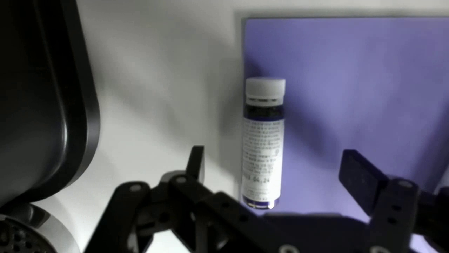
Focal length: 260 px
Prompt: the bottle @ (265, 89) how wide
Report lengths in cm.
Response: That'd be about 2.2 centimeters.

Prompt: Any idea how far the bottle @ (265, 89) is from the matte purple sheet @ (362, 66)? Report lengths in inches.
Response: About 2.5 inches, straight-line.

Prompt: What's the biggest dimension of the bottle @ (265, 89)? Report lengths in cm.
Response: I make the bottle @ (265, 89) about 7.5 centimeters.

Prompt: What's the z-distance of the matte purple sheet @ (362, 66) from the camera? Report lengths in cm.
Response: Depth: 15.0 centimeters.

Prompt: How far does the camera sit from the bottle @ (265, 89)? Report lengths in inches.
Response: 5.3 inches from the camera.

